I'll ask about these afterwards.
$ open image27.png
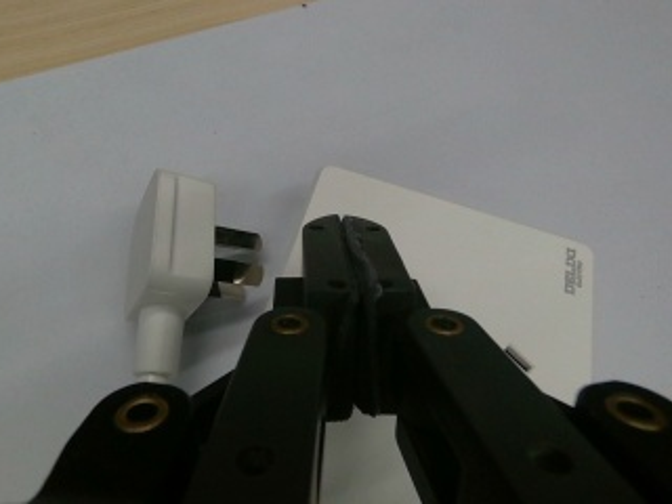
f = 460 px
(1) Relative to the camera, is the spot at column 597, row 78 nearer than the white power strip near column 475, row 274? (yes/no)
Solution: no
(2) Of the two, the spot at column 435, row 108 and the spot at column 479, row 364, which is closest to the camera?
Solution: the spot at column 479, row 364
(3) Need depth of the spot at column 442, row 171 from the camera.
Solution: 176 mm
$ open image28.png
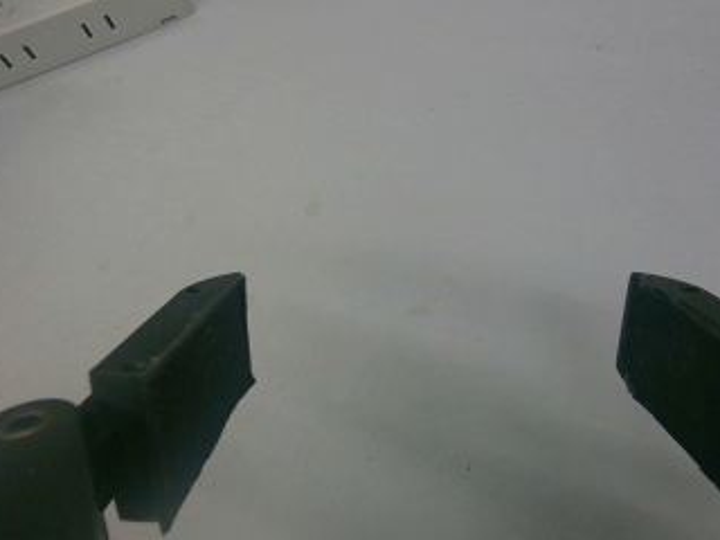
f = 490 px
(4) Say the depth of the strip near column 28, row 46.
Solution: 266 mm
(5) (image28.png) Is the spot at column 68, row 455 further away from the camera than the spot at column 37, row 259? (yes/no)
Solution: no
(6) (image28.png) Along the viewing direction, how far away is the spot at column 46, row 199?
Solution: 225 mm
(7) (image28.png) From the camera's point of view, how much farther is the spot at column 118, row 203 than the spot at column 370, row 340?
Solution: 63 mm
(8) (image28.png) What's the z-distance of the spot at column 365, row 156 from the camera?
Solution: 198 mm
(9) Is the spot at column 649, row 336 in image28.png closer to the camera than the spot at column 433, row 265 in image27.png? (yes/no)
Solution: yes
